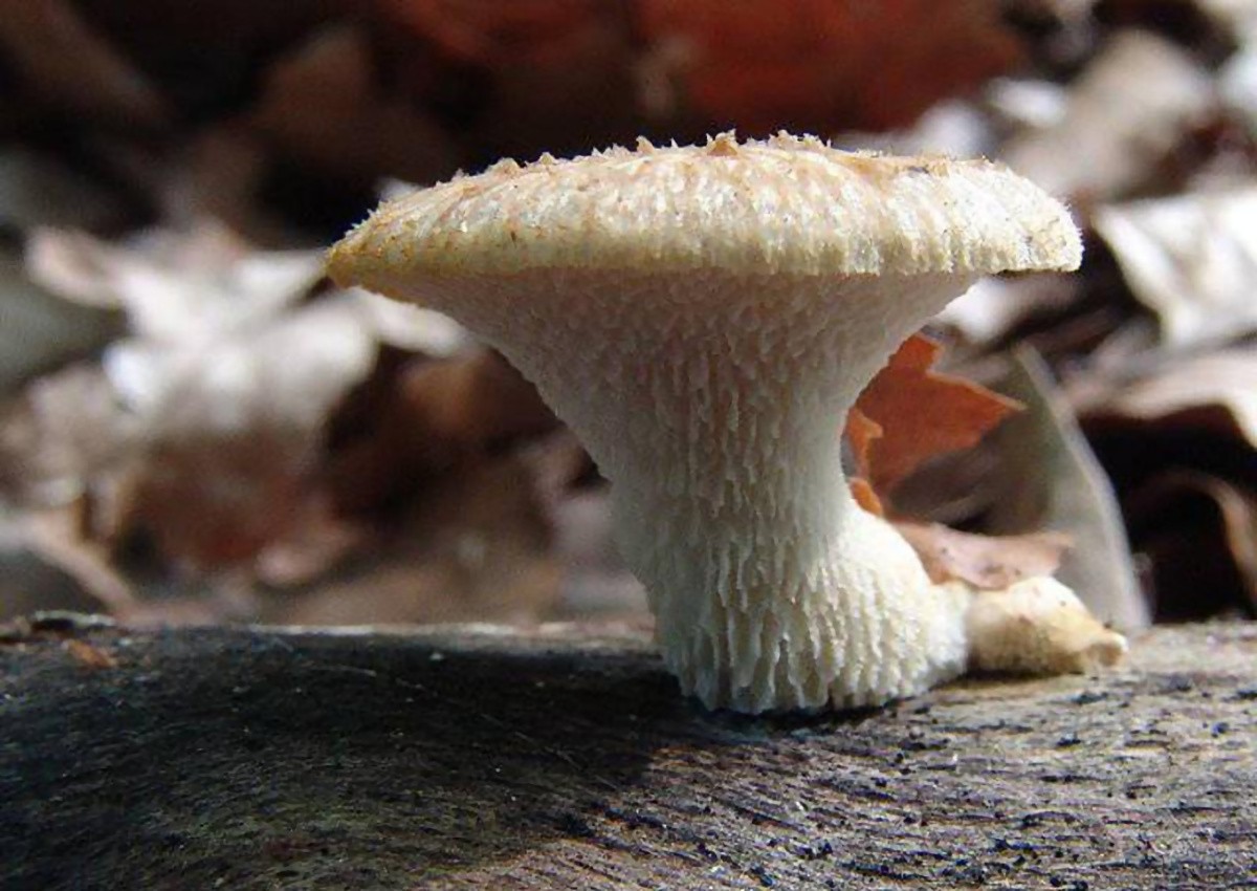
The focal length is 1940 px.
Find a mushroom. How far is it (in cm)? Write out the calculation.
Position in the image: (730, 375)
Opposite edges: (574, 158), (947, 677)
Size in the image = sqrt((947 - 574)**2 + (677 - 158)**2) = 639 px
True size ~ 3.4 cm
Distance from the camera = focal length * true size / size in the image = 1940 * 3.4 / 639 = 10.3 cm
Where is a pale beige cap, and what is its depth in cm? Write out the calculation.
Position in the image: (718, 215)
Opposite edges: (334, 253), (1063, 209)
Size in the image = sqrt((1063 - 334)**2 + (253 - 209)**2) = 730 px
True size ~ 3.5 cm
Distance from the camera = focal length * true size / size in the image = 1940 * 3.5 / 730 = 9.3 cm
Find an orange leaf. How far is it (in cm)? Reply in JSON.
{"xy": [918, 415], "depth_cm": 12.4}
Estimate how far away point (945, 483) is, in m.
0.165
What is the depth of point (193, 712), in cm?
11.0
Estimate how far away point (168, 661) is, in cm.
11.5
